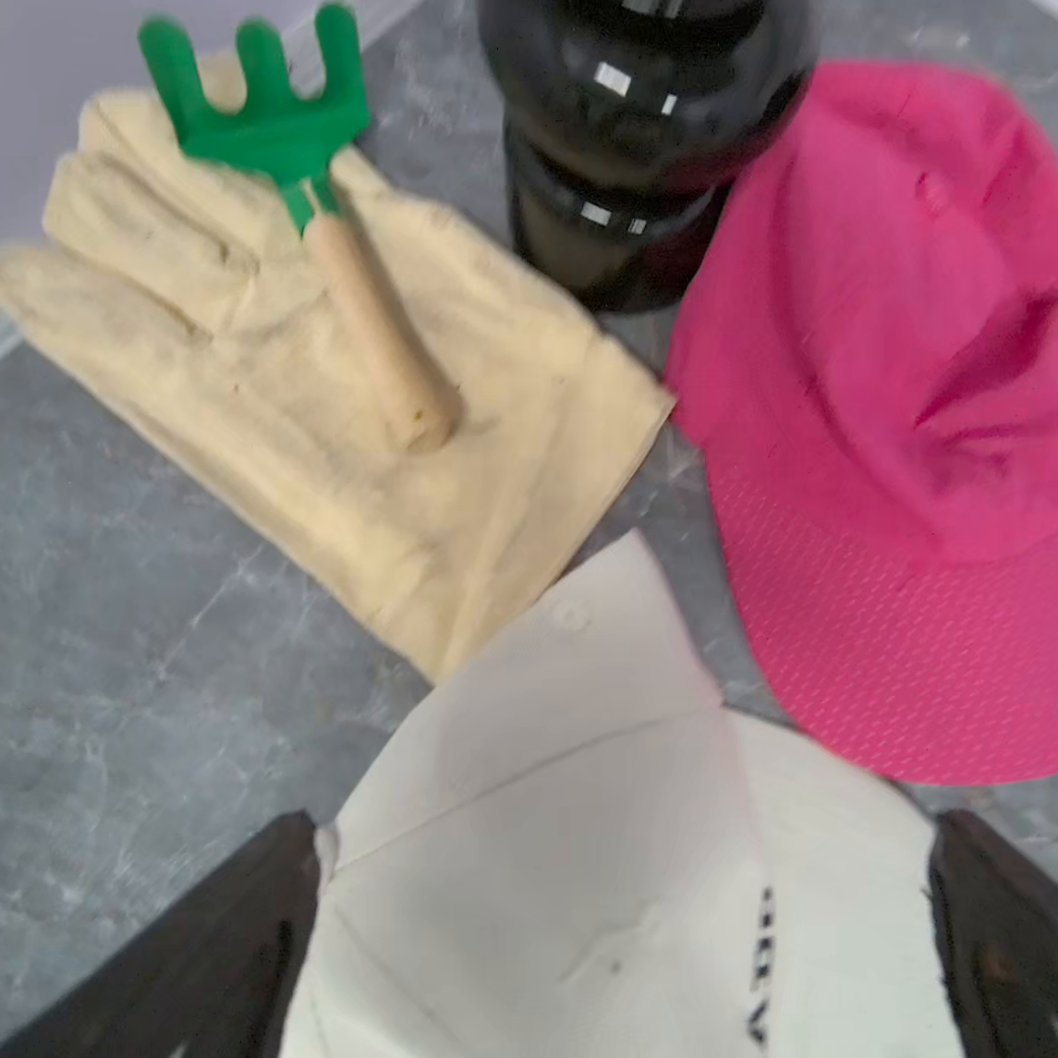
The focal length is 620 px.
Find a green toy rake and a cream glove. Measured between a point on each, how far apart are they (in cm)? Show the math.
Green toy rake: pixel (280, 123), depth ≈ 24.1 cm
Cream glove: pixel (328, 383), depth ≈ 23.4 cm
Difference in the image plane ≈ 9.8 cm
Depth difference = 24.1 − 23.4 = 0.7 cm
Straight-line distance = √(difference in the image plane² + depth difference²) = √(9.8² + 0.7²) = 9.8 cm
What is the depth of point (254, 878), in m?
0.080
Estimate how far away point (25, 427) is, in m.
0.221
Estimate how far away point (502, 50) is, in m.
0.180
